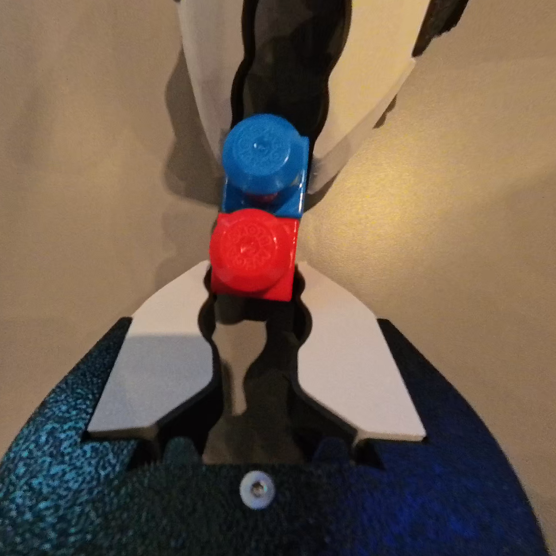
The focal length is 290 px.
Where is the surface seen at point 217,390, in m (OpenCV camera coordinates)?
(-0.015, 0.028, 0.071)

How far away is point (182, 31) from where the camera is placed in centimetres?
10.2

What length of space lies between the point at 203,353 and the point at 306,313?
3.6cm

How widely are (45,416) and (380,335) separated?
0.087m

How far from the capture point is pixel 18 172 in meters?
0.153

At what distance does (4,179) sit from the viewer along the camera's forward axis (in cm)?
15.3

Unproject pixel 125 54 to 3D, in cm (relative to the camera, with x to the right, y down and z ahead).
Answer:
(-8.4, -12.1, 15.6)

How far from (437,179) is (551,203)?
53 millimetres

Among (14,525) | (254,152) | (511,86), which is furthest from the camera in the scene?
(511,86)

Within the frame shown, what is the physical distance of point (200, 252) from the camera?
15.1cm

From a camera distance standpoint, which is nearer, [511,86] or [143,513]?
[143,513]

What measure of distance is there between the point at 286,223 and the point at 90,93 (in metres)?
0.139

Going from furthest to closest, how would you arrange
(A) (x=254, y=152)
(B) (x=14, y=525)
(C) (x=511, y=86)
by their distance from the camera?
(C) (x=511, y=86) → (A) (x=254, y=152) → (B) (x=14, y=525)

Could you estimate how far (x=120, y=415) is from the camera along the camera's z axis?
0.202 ft

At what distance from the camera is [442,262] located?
15.0 cm

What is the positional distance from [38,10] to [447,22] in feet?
0.682

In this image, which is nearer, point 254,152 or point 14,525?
point 14,525

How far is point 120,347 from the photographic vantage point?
0.256 ft

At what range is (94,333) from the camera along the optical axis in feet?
0.487

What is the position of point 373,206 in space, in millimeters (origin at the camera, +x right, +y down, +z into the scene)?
(47, -35, 152)

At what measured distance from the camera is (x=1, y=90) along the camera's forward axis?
6.11 inches

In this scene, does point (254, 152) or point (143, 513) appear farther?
point (254, 152)

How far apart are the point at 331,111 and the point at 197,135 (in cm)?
7.8
